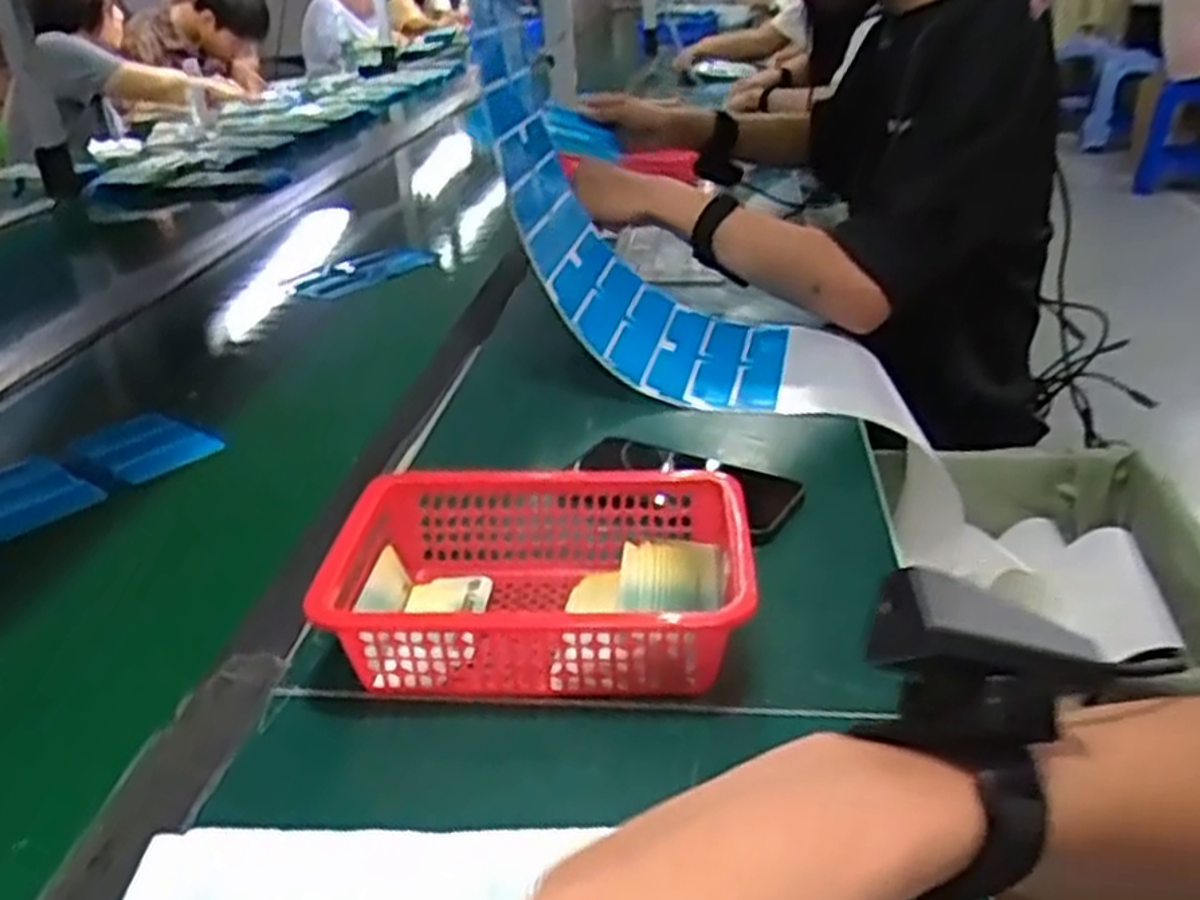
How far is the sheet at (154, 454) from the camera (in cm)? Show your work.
Edges: (74, 471), (203, 429)
Physical size ≈ 11.1 cm
Size in the image = sqrt((203 - 74)^2 + (471 - 429)^2) = 136 px
Focal length ≈ 1020 px
Depth = focal length * physical size / size in the image = 1020 * 11.1 / 136 = 83.2 cm
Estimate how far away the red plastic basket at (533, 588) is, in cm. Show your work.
Edges: (311, 582), (758, 582)
Physical size ≈ 24.3 cm
Size in the image = 758 - 311 = 447 px
Depth = focal length * physical size / size in the image = 1020 * 24.3 / 447 = 55.4 cm
